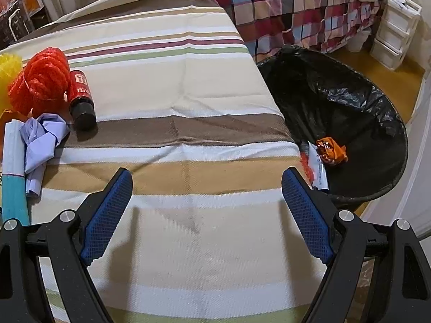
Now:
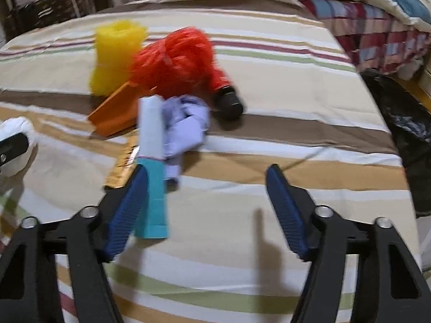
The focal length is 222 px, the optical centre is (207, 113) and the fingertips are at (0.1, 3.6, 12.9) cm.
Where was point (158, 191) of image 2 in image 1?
[20, 203]
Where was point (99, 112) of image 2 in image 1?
out of view
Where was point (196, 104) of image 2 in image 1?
[53, 120]
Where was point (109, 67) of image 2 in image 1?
out of view
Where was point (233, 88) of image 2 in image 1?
[84, 98]
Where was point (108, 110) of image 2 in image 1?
out of view
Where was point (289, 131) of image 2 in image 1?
[140, 132]
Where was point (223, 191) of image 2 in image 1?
[70, 201]
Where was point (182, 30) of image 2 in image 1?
[37, 54]
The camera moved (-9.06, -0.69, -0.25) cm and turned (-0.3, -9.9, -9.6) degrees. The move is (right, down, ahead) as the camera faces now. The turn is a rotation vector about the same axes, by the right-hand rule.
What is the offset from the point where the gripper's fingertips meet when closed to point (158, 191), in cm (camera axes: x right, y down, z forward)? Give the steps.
Same point in image 1: (20, 203)
Lens distortion: too large to triangulate
Depth by eye: about 12.6 cm
Right of the camera: about -3.0 cm
Down from the camera: about 4.7 cm
Offset = (right, down, depth) - fingertips = (-3.0, 4.7, 12.6) - (0.1, 3.6, 12.9) = (-3.1, 1.1, -0.3) cm
Is that point where the fingertips would close? maybe
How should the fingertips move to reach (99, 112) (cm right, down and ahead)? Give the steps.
Same point in image 1: out of view, so can't triangulate
Depth by eye: about 16.6 cm
Right of the camera: about -8.9 cm
Down from the camera: about 0.0 cm
Offset = (right, down, depth) - fingertips = (-8.9, 0.0, 16.6) - (0.1, 3.6, 12.9) = (-9.0, -3.6, 3.7) cm
Is that point where the fingertips would close? no
